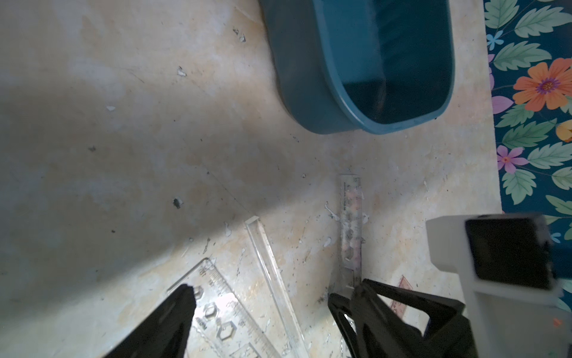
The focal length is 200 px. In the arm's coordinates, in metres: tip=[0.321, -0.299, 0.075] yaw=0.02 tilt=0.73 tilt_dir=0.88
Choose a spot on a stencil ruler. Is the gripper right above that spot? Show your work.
Stencil ruler: at (223, 322)
Going straight down, the gripper lands at: (235, 257)
Error right in the image ≈ -0.008 m
Error up in the image ≈ -0.042 m
Image right, in the arm's axes = (cos(yaw), sin(yaw)) = (cos(0.02), sin(0.02)) = (1.000, 0.020)
Image up, in the arm's axes = (-sin(yaw), cos(yaw)) = (-0.020, 1.000)
Move = error right * image right + error up * image up = -0.008 * (1.000, 0.020) + (-0.042) * (-0.020, 1.000) = (-0.007, -0.042) m
Goal = tip + move = (0.321, -0.299) + (-0.007, -0.042) = (0.314, -0.341) m
Length of the move = sqrt((-0.007)^2 + (-0.042)^2) = 0.043 m
Lined up (within 0.02 m)? 0.043 >= 0.02, so no
